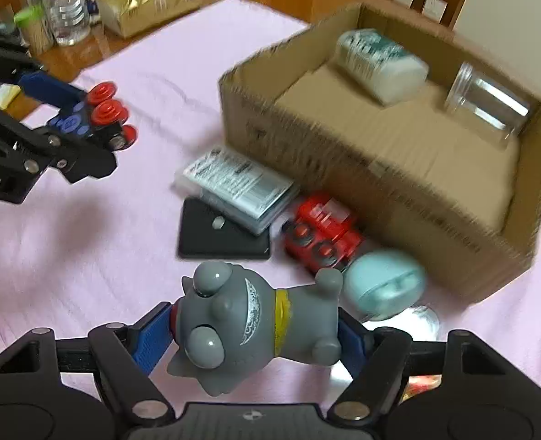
Tell me if the white bottle located at (377, 64) is farther away than the gold tissue pack located at (144, 4).
=> no
Looking at this photo, what's the depth of the grey toy dog located at (245, 321)?
=> ~10.9cm
Distance of the open cardboard box located at (354, 160) from the lens?
=> ~20.7cm
What depth does the camera see the red toy engine located at (318, 233) at?
=> ~23.1cm
Estimate how far from the lens the spot at pixel (350, 24) is.
=> ~34.6cm
depth of the spot at pixel (450, 316)
=> ~22.8cm
